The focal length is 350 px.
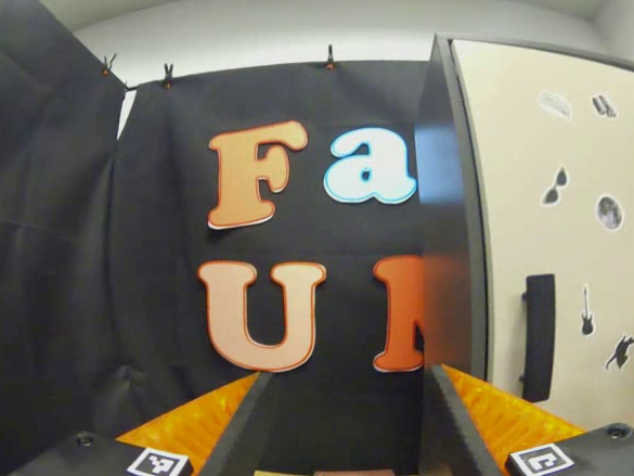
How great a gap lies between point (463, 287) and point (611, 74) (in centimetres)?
39.9

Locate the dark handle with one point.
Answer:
(538, 338)

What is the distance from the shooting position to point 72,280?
0.673 metres

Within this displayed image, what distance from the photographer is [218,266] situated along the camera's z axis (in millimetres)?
822

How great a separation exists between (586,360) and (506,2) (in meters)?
2.617

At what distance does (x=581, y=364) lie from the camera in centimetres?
25.0

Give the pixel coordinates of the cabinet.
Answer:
[448,256]

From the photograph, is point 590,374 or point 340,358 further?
point 340,358

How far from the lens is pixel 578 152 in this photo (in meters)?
0.292

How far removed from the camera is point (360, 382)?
718 millimetres

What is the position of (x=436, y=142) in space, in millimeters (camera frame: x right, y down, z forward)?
(178, -162, 479)

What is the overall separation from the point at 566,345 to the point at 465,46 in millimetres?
425

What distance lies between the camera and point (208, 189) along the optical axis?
87.1 cm

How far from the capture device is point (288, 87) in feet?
3.051

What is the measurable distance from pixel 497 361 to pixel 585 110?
0.345 meters

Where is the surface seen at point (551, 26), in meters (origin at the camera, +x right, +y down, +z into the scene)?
(1.535, -1.591, 1.485)

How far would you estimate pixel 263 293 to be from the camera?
0.792m

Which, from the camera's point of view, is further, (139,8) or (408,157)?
(139,8)
